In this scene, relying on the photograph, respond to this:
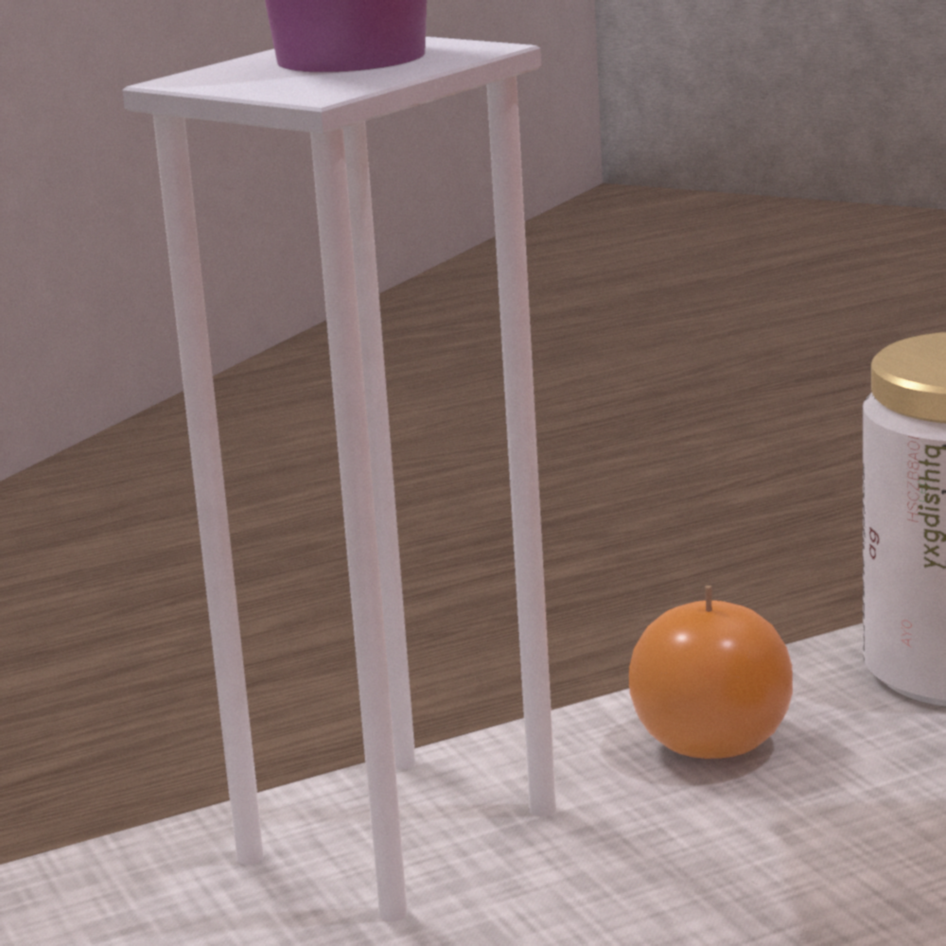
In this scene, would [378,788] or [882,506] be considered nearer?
[378,788]

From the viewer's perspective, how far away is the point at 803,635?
265.4cm

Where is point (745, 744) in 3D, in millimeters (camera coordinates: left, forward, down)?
(-105, 869, 105)

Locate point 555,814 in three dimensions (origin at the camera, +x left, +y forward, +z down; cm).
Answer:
(-3.1, 85.4, 12.9)

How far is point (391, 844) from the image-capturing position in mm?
780

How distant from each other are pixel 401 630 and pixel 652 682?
9.9 cm

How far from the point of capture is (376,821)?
0.777 m

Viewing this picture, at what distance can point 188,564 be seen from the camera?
2.973 m

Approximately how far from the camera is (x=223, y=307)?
372.7cm

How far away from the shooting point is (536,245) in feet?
14.352

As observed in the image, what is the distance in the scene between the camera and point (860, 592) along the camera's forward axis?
9.047 ft

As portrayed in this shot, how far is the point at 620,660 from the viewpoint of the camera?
103.14 inches

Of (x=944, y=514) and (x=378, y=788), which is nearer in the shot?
(x=378, y=788)

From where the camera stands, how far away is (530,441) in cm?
80.1

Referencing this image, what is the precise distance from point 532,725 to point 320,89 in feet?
0.857

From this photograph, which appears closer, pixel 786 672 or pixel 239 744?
pixel 239 744

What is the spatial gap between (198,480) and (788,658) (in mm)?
248

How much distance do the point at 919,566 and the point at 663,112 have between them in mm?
3881

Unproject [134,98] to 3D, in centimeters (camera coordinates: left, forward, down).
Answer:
(11.0, 73.1, -12.1)

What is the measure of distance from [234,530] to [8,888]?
2256mm

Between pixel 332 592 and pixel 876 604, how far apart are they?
1.968 meters
